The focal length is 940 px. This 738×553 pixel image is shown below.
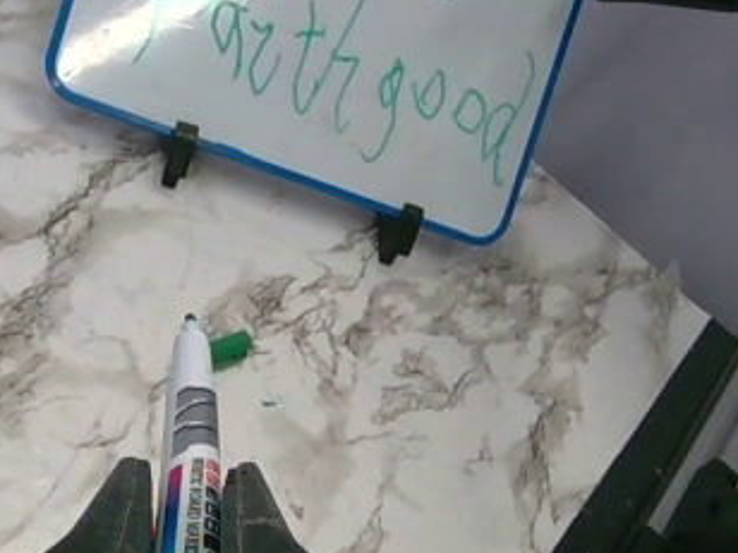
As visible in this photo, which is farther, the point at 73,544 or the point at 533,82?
the point at 533,82

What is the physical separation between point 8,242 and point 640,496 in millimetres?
394

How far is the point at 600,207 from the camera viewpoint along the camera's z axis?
2.682 ft

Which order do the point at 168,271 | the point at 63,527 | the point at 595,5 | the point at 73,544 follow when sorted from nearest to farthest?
the point at 73,544
the point at 63,527
the point at 168,271
the point at 595,5

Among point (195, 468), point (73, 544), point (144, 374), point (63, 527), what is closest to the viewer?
point (73, 544)

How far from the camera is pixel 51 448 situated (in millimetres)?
394

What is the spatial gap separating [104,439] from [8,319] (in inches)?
2.98

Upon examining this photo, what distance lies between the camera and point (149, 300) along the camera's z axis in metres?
0.479

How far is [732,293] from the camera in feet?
2.597

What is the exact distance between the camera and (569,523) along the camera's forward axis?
0.526 meters

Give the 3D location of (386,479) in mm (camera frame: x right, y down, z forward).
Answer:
(9, 104, 481)

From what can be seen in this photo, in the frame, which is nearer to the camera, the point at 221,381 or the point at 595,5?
the point at 221,381

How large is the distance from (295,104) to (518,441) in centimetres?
23.5

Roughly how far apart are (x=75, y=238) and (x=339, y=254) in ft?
0.544

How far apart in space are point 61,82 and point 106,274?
11.8cm

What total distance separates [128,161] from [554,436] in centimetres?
29.8

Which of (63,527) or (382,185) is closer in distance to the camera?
(63,527)

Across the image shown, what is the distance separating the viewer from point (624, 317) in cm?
68.8

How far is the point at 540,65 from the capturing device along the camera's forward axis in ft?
2.029

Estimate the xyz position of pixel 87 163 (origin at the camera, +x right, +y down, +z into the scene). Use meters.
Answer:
(-0.159, -0.064, 0.521)

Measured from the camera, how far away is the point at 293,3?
0.558 metres

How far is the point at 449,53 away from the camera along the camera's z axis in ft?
1.953

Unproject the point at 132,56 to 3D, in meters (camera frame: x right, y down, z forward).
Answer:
(-0.133, -0.124, 0.526)
